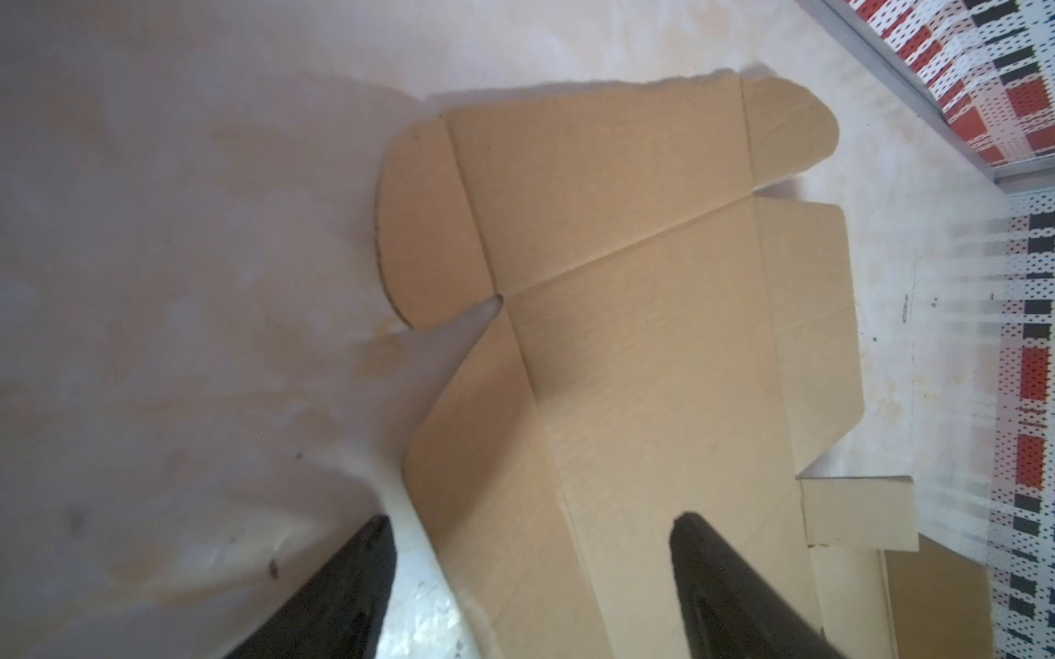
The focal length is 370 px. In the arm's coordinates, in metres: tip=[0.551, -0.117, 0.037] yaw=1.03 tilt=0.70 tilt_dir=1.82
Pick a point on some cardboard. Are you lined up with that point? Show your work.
Cardboard: at (627, 341)
Spot straight below the gripper: (494, 505)
Offset right in the picture ≈ 0.052 m
Offset up in the picture ≈ 0.045 m
Picture right, in the arm's axes = (cos(yaw), sin(yaw)) = (cos(1.03), sin(1.03)) = (0.515, 0.857)
Picture up, in the arm's axes = (-sin(yaw), cos(yaw)) = (-0.857, 0.515)
Move = offset right * picture right + offset up * picture up = 0.052 * (0.515, 0.857) + 0.045 * (-0.857, 0.515) = (-0.012, 0.068) m
New position = tip + move = (0.551, -0.117) + (-0.012, 0.068) = (0.539, -0.049) m
Distance to move = sqrt((-0.012)^2 + 0.068^2) = 0.069 m
Lined up (within 0.02 m)? 0.069 >= 0.02, so no
